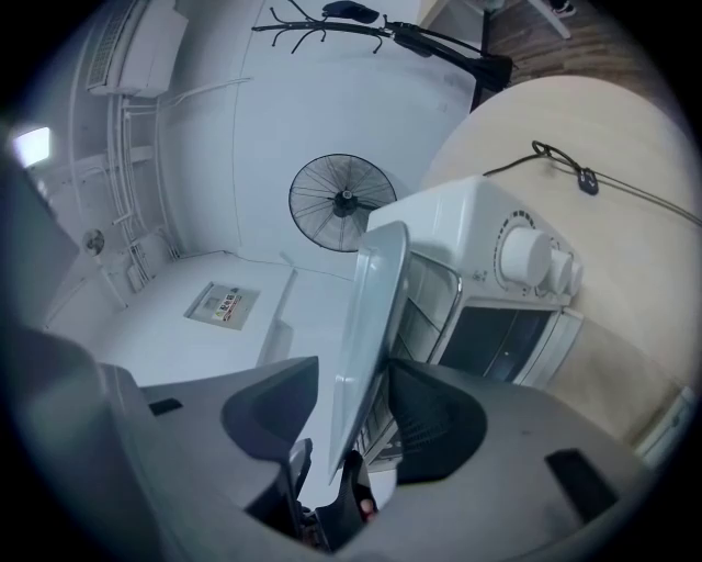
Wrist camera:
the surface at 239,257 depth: 172.1 cm
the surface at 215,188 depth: 126.5 cm
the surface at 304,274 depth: 174.2 cm
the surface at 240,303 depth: 127.2 cm
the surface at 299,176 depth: 100.9 cm
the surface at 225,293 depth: 132.1 cm
